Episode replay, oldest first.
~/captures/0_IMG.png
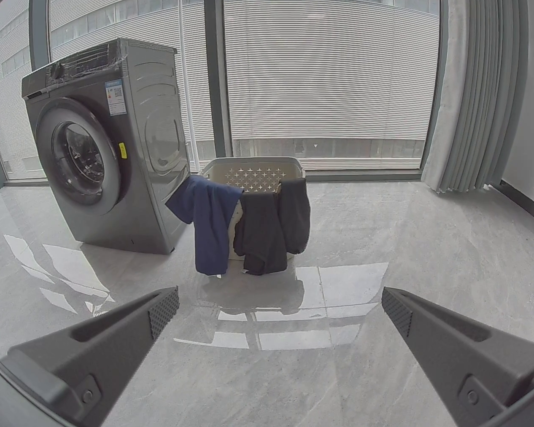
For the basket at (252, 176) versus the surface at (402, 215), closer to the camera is the basket at (252, 176).
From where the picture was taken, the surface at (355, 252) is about 35 inches away.
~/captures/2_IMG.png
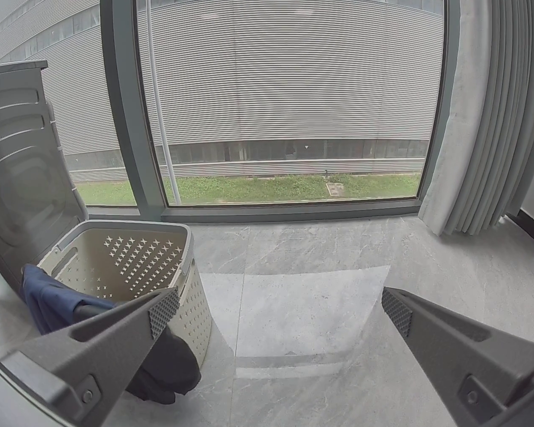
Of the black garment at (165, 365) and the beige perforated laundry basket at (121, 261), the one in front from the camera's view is the black garment.
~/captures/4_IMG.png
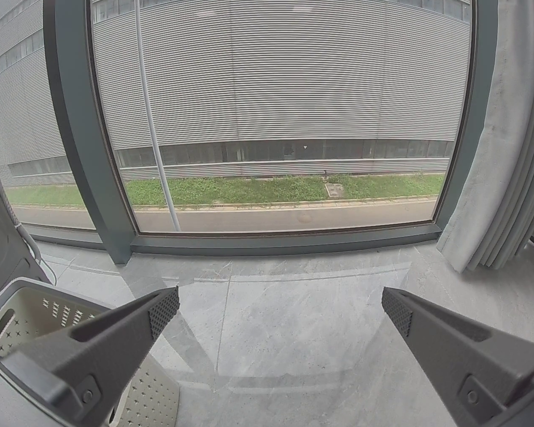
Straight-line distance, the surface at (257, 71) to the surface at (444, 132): 30 inches.
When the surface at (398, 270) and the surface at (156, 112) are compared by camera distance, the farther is the surface at (398, 270).
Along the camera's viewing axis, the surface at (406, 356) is 20 inches out.
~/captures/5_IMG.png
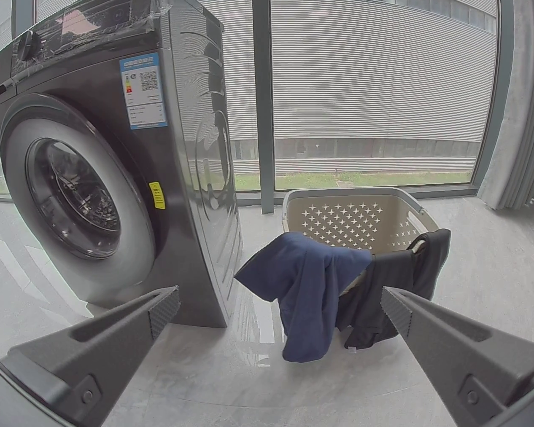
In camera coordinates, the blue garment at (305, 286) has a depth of 16 inches.
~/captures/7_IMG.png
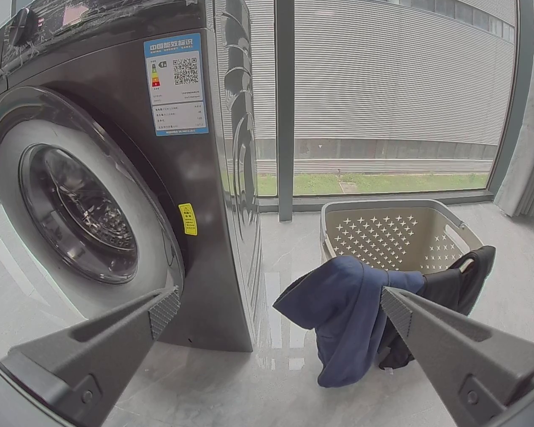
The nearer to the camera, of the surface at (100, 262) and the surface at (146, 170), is the surface at (146, 170).
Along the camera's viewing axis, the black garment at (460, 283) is 14 inches out.
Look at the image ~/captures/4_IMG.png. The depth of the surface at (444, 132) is 27 inches.
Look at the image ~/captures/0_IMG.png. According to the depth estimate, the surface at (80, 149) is 29 inches from the camera.
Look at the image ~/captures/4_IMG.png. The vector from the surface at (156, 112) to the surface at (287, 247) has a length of 28 inches.
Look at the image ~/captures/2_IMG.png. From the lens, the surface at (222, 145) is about 38 inches away.
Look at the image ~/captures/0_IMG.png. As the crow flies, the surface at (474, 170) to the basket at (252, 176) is 57 inches.
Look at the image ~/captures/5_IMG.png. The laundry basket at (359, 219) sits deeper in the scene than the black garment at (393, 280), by 9 inches.
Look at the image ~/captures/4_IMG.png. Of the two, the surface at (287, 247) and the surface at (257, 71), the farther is the surface at (287, 247).
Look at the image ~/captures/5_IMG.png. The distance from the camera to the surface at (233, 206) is 30 inches.
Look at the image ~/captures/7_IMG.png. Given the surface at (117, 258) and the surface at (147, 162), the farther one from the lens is the surface at (117, 258).
